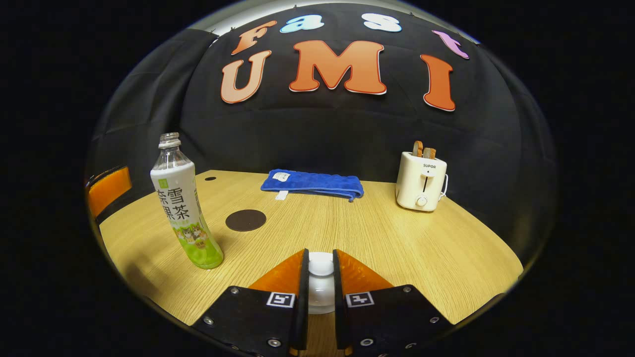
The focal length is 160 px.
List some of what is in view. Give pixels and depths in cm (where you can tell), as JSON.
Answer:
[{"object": "bench", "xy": [397, 238], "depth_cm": 26.7}, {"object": "coaster", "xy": [245, 218], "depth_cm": 31.1}, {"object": "uncapped water bottle", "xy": [183, 208]}, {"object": "teacup lid", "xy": [320, 265], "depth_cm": 12.3}]

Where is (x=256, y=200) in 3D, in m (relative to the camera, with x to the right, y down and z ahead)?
(-0.170, 0.056, 0.412)

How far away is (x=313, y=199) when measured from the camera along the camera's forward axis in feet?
1.477

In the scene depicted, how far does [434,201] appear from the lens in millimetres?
351

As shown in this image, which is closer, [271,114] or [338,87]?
[338,87]

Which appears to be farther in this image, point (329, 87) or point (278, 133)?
point (278, 133)

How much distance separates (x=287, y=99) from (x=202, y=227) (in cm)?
57.3

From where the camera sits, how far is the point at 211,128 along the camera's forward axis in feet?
1.887

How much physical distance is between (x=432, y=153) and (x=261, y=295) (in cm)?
52.1

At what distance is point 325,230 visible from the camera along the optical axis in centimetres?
29.7

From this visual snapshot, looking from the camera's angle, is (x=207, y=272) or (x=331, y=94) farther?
(x=331, y=94)

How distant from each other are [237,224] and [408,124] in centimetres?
64.9

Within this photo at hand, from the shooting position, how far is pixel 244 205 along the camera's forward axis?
37.4 centimetres

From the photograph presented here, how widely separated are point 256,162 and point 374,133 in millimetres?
507

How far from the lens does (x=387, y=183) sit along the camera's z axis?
613 mm

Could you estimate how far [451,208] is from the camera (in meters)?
0.378

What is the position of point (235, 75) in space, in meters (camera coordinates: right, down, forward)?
(-0.365, -0.541, 0.479)

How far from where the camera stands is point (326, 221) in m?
0.331
